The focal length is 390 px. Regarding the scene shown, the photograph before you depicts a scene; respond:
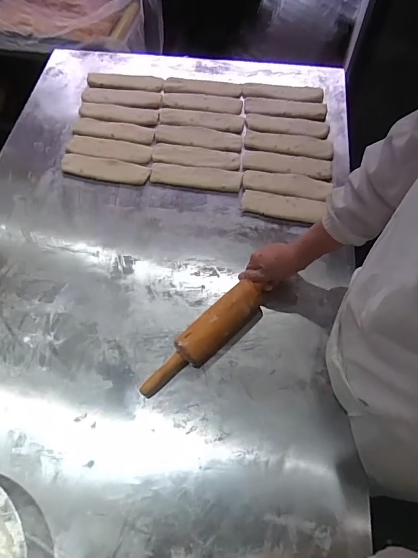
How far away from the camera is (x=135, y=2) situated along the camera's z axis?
113.8cm

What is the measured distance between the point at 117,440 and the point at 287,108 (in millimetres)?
821

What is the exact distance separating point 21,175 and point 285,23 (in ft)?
3.37

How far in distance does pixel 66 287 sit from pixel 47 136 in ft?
1.36

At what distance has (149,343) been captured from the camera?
68.6 centimetres

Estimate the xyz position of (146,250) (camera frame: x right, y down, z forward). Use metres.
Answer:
(-0.124, -0.056, 0.764)

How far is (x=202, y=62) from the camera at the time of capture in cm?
103.0

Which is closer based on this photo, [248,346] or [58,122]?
[248,346]

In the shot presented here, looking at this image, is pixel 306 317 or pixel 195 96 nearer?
pixel 306 317

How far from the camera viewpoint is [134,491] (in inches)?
22.80

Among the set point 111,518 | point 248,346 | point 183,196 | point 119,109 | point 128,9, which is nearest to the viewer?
point 111,518

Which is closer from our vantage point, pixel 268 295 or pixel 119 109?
pixel 268 295

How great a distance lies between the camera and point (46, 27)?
3.770ft

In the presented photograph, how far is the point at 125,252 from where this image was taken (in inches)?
30.12

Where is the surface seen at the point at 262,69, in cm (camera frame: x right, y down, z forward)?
(14.2, -56.0, 102.2)

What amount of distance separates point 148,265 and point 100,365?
208 millimetres

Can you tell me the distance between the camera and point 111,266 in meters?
0.76

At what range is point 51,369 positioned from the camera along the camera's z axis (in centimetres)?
66.1

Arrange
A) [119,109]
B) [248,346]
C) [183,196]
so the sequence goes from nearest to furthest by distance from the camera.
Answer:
1. [248,346]
2. [183,196]
3. [119,109]

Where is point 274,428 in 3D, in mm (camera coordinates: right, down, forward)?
(105, 236, 623)

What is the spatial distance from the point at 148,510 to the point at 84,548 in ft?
0.32

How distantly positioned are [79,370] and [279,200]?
513 millimetres

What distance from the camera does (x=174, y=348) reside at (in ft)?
2.22
